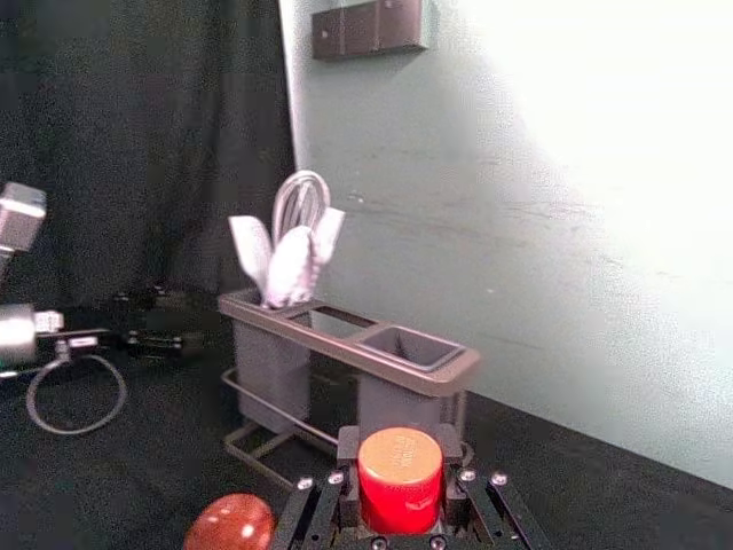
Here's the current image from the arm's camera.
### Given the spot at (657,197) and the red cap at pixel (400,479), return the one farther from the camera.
The spot at (657,197).

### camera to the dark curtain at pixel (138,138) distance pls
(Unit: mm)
828mm.

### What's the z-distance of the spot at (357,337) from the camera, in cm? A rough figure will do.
33cm.

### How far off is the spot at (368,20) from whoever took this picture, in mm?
822mm.

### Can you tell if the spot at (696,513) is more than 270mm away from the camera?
Yes.

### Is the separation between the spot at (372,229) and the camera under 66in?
Yes.

